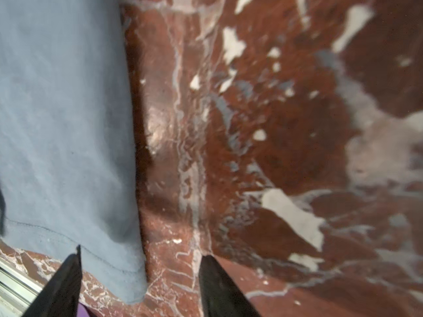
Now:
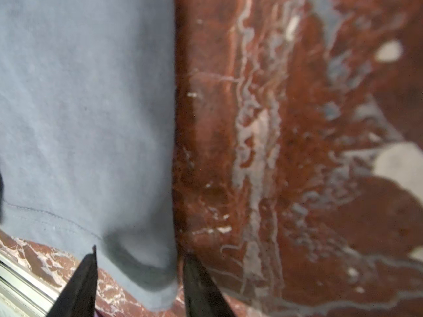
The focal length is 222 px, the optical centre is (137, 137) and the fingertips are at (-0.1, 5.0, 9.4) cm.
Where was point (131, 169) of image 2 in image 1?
[105, 200]
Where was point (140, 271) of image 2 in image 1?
[118, 273]
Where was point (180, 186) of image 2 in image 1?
[145, 209]
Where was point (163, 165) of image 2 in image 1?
[128, 198]
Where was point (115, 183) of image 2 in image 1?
[94, 208]
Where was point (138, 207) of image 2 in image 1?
[112, 226]
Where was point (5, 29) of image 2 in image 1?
[9, 90]
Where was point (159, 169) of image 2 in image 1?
[125, 202]
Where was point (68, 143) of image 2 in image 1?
[59, 176]
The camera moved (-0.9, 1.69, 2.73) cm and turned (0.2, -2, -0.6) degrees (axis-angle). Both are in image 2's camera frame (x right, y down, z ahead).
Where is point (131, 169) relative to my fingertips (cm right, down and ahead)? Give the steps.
Same point in image 1: (105, 200)
Lens distortion: small, but non-square pixels can throw off triangulation
Depth ≈ 7.9 cm
Right of the camera = (x − centre x) × depth ÷ focal length = (131 − 137) × 7.9 ÷ 222 = -0.2 cm
Down from the camera = (y − centre y) × depth ÷ focal length = (169 − 137) × 7.9 ÷ 222 = 1.1 cm
Offset = (right, down, depth) − fingertips = (-0.2, 1.1, 7.9) − (-0.1, 5.0, 9.4) = (-0.1, -3.9, -1.5) cm
Between the fingers? no
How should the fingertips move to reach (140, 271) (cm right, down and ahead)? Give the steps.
Same point in image 1: (118, 273)
Lens distortion: small
Without the rotation = (118, 273) rotated by (-0.2, 2, 0.6) degrees = (124, 274)
Shift in x = 124 − 140 = -16 px
Pixels from centre = 124 − 137 = -13 px
Depth = (focal length × move right − pixels from centre × move ahead) ÷ shift = (222 × (-0.9) − (-13) × 2.73) ÷ (-16) = (-199.8 − (-35.49)) ÷ (-16) = -164.31 ÷ (-16) = 10.3 cm
Right of the camera ≈ 0.1 cm
Down from the camera ≈ 5.9 cm
Offset = (right, down, depth) − fingertips = (0.1, 5.9, 10.3) − (-0.1, 5.0, 9.4) = (0.2, 0.9, 0.9) cm
Between the fingers? yes
